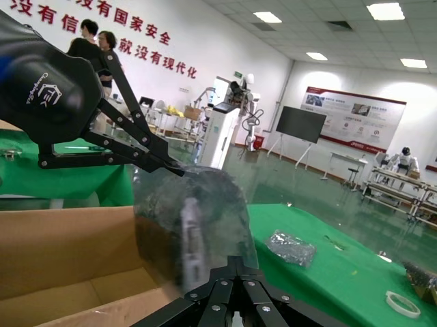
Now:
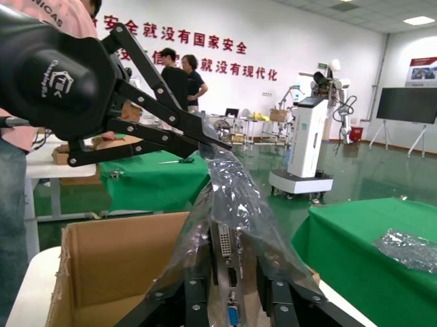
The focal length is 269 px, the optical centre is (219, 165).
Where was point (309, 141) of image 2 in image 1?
[219, 144]
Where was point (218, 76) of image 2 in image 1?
[136, 61]
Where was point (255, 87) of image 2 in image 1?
[173, 80]
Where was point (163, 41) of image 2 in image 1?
[78, 7]
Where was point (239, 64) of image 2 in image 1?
[160, 54]
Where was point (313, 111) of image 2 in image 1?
[226, 116]
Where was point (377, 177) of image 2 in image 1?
[270, 183]
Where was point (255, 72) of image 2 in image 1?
[175, 66]
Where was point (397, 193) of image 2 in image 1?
[283, 199]
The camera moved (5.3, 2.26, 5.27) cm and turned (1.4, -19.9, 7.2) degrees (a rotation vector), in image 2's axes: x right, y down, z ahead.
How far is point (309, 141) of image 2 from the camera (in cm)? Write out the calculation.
In image 1: (219, 144)
Lens distortion: small
Without the rotation = (219, 144) rotated by (-1.4, 19.9, -7.2) degrees = (314, 144)
Shift in x = 314 - 309 = 5 px, too small to triangulate
Depth by eye ≈ 290.9 cm
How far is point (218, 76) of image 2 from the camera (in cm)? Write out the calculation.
In image 1: (136, 61)
Lens distortion: small
Without the rotation = (136, 61) rotated by (-1.4, 19.9, -7.2) degrees = (221, 78)
Shift in x = 221 - 218 = 3 px, too small to triangulate
Depth by eye ≈ 568.4 cm
